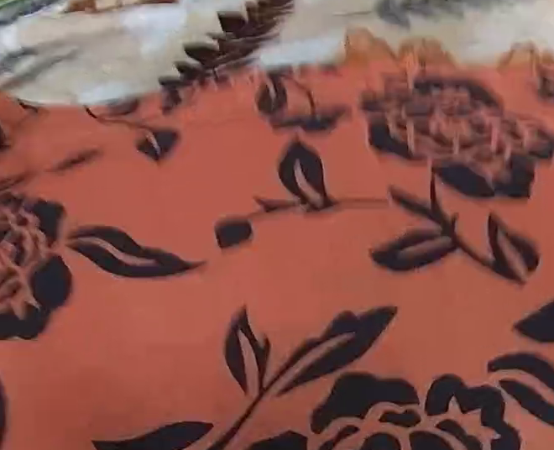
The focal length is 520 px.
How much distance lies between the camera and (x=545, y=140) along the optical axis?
0.170m

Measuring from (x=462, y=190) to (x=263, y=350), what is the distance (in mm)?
80

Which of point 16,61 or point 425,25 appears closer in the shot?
point 425,25

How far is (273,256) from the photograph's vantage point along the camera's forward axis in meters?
0.147

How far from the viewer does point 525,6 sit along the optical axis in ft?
1.031

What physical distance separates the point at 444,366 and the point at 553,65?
0.187 metres

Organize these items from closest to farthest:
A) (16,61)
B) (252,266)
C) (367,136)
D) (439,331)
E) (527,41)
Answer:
(439,331), (252,266), (367,136), (527,41), (16,61)

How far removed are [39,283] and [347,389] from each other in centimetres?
10.5

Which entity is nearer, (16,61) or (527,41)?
(527,41)

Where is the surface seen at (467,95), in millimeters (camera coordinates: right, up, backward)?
(73, 55, -192)

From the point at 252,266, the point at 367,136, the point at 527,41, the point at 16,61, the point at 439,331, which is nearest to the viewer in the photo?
the point at 439,331

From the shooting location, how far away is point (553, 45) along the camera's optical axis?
27.7cm

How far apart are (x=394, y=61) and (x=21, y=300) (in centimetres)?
18.0

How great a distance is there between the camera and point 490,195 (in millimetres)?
153

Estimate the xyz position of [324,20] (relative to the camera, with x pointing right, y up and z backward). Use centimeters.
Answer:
(2.6, 13.4, -31.5)

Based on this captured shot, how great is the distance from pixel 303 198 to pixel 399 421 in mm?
76

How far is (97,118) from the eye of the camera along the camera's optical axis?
21.8 centimetres

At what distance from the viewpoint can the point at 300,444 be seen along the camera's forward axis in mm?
109

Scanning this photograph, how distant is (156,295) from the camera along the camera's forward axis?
5.69 inches

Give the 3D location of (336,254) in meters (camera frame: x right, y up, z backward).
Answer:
(0.017, -0.008, -0.144)

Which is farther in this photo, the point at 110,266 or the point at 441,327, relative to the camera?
the point at 110,266

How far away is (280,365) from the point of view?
0.124 meters
